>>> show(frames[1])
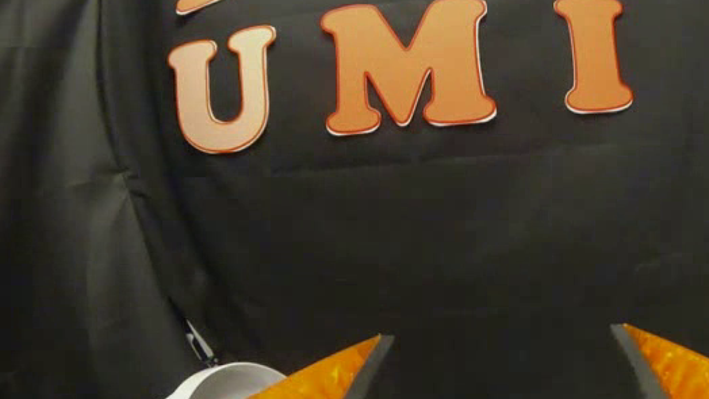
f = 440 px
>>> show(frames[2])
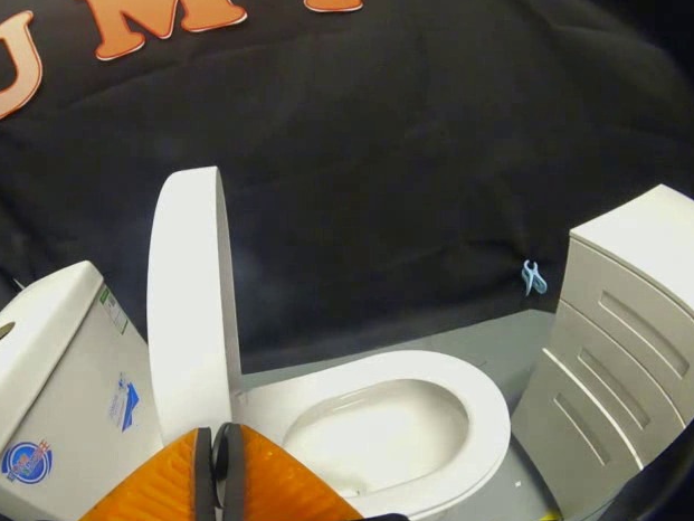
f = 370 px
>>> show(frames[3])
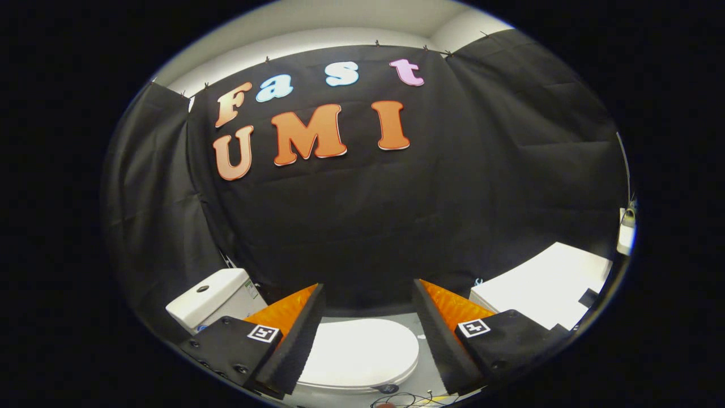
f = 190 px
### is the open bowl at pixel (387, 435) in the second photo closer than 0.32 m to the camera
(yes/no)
No.

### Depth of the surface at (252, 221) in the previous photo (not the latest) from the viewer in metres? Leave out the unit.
0.98

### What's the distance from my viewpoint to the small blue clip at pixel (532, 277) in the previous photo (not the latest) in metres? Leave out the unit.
1.35

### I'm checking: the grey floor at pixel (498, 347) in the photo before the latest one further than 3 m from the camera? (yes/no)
No.

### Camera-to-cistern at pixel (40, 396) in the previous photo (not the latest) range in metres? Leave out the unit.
0.20

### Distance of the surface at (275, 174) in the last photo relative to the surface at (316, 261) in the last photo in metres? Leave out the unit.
0.62

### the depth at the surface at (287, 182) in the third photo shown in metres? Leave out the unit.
0.92

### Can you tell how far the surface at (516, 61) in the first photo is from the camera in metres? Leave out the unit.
0.94

